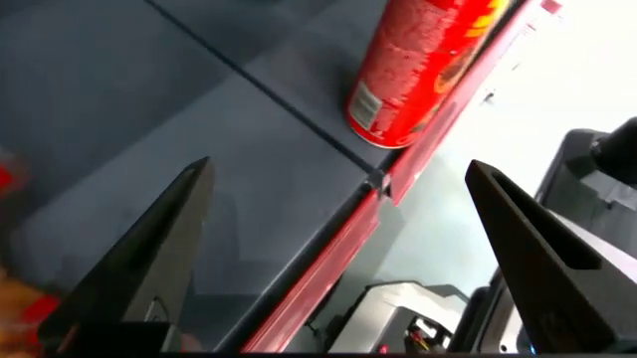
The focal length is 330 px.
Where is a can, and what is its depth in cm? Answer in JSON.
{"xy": [432, 31], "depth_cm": 17.2}
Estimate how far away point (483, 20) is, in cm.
16.6
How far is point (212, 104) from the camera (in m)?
0.25
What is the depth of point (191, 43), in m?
0.27
